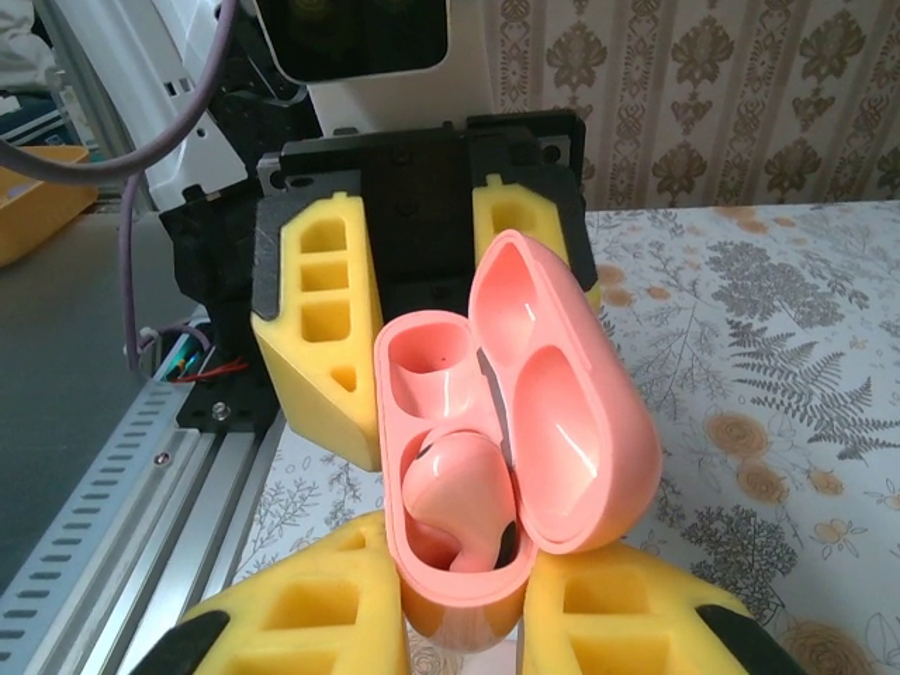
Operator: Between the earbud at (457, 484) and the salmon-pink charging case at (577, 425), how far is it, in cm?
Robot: 1.8 centimeters
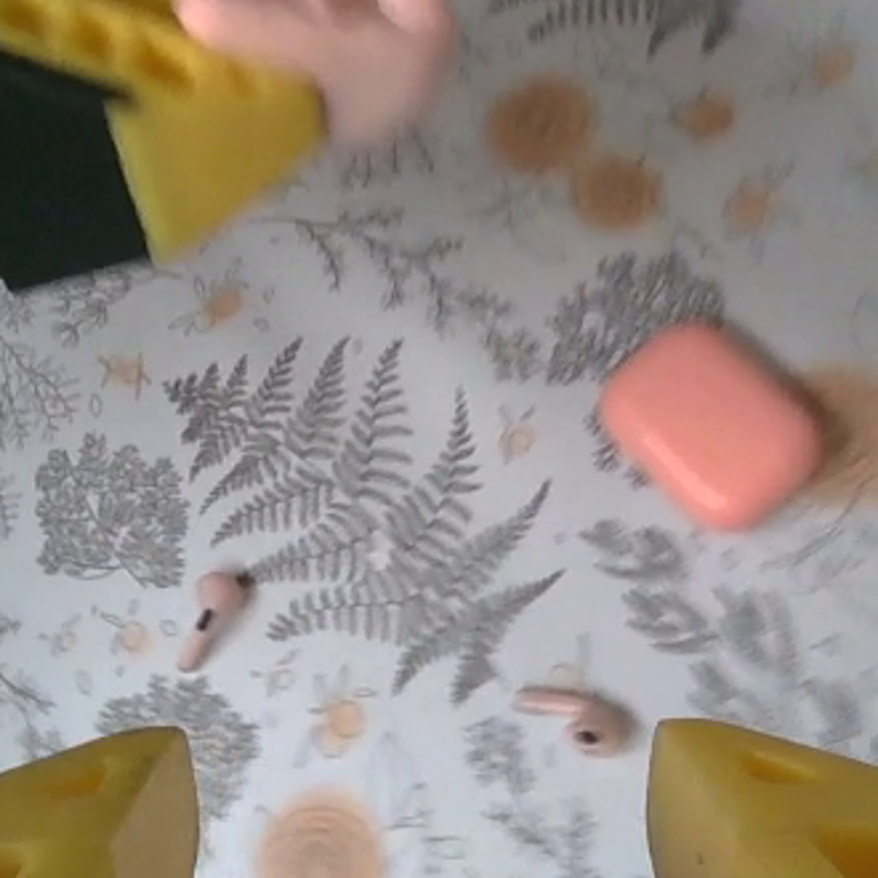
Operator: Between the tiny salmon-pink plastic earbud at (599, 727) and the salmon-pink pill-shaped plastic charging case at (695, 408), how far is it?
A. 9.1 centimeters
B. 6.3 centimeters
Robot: A.
